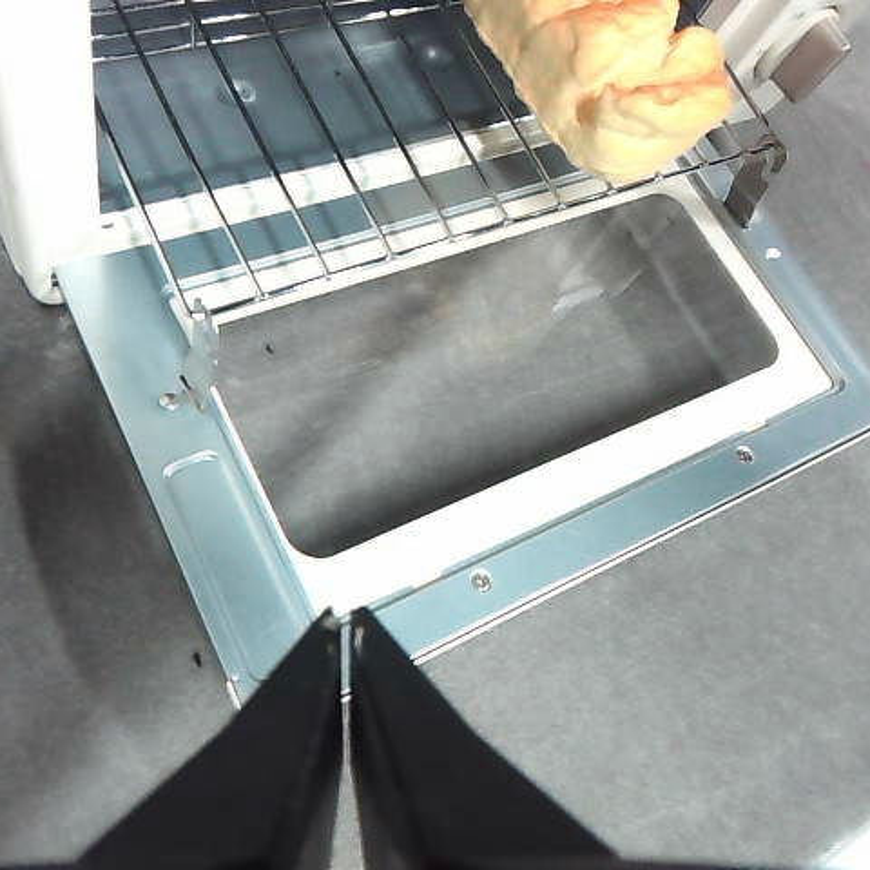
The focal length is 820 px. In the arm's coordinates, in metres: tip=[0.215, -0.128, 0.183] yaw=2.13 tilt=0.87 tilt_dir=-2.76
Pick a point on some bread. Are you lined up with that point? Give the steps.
Bread: pixel (613, 71)
Going straight down, the gripper lands at: (245, 768)
Gap right in the picture ≈ 0.096 m
Gap up in the picture ≈ 0.199 m
Picture right, in the arm's axes = (cos(yaw), sin(yaw)) = (cos(2.13), sin(2.13)) = (-0.531, 0.848)
Picture up, in the arm's axes = (-sin(yaw), cos(yaw)) = (-0.848, -0.531)
Move = gap right * picture right + gap up * picture up = 0.096 * (-0.531, 0.848) + 0.199 * (-0.848, -0.531) = (-0.220, -0.024) m
Goal = tip + move = (0.215, -0.128) + (-0.220, -0.024) = (-0.005, -0.152) m
Length of the move = sqrt((-0.220)^2 + (-0.024)^2) = 0.221 m
Lined up (within 0.02 m)? 0.221 >= 0.02, so no
